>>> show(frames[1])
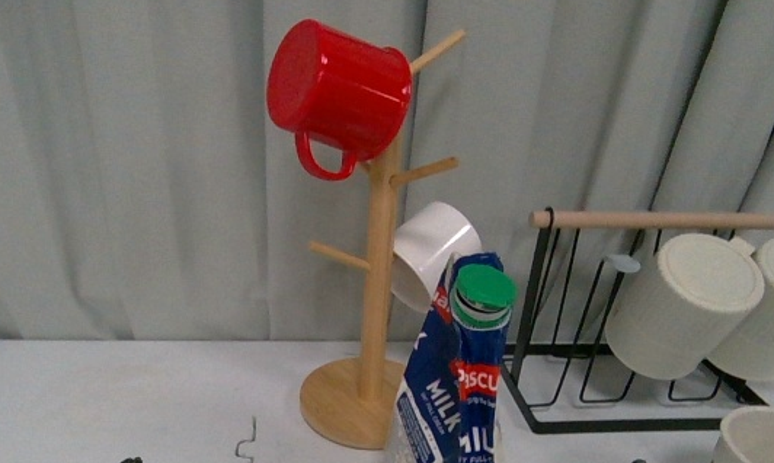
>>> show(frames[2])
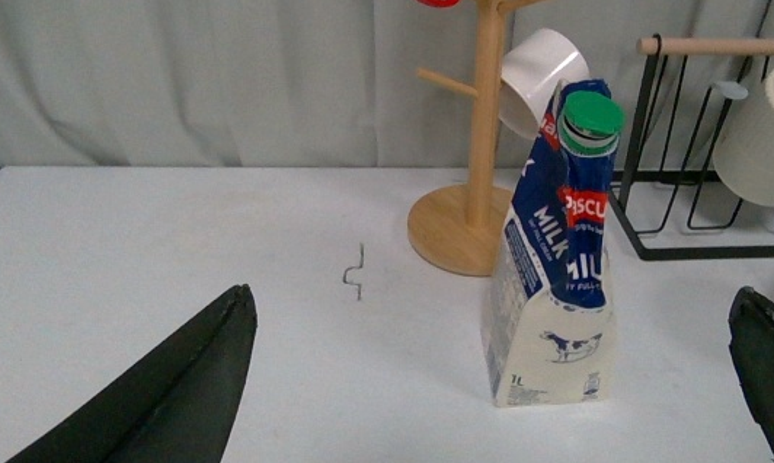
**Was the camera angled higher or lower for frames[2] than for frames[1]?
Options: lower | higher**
lower

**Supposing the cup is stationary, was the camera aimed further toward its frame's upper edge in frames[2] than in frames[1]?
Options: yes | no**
no

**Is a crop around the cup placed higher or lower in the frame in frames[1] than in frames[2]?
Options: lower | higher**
lower

